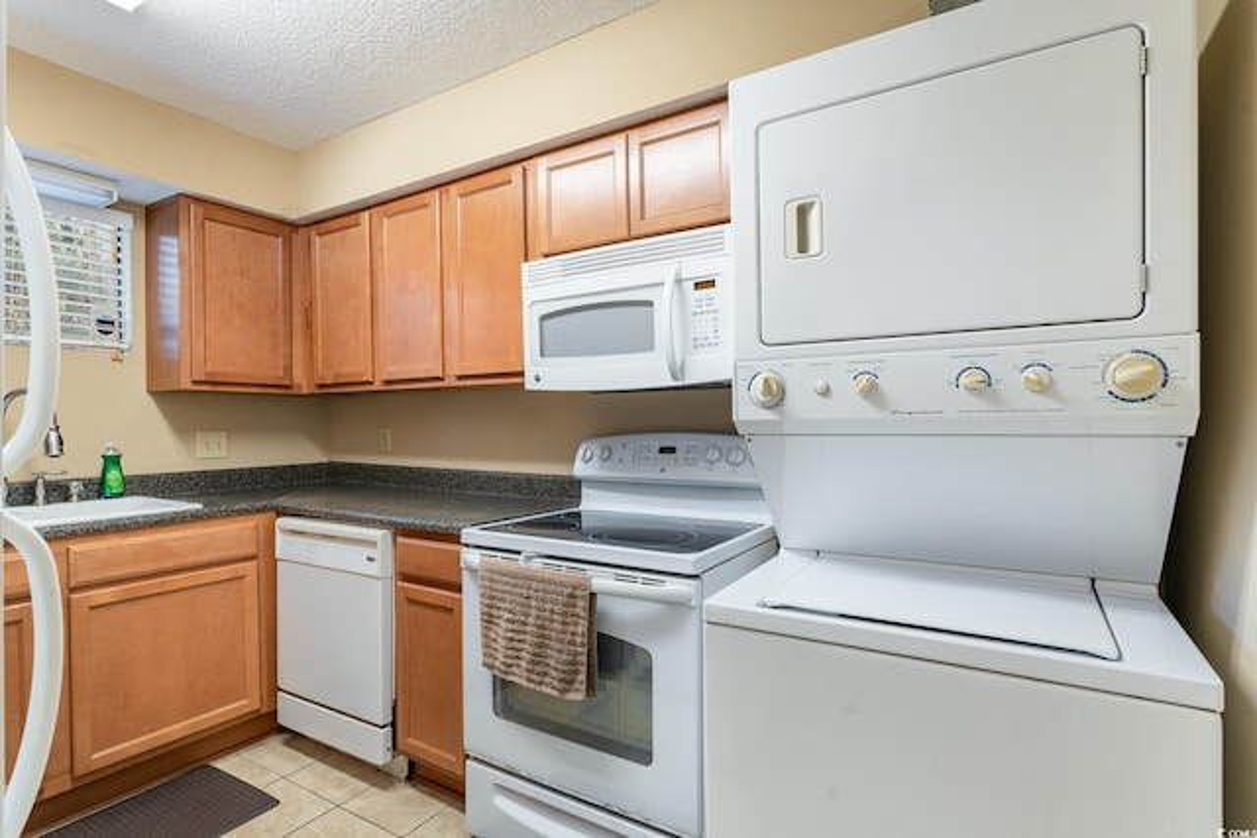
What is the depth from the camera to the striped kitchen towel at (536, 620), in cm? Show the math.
Edges: (539, 565), (539, 693)
Actual span parallel to the image plane ≈ 31.5 cm
Span in pixels = 693 − 565 = 128 px
Focal length ≈ 630 px
Depth = focal length × actual span ÷ span in pixels = 630 × 31.5 ÷ 128 = 155.0 cm
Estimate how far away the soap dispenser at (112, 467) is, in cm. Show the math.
Edges: (112, 443), (112, 498)
Actual span parallel to the image plane ≈ 20.6 cm
Span in pixels = 498 − 443 = 55 px
Depth = focal length × actual span ÷ span in pixels = 630 × 20.6 ÷ 55 = 236.0 cm
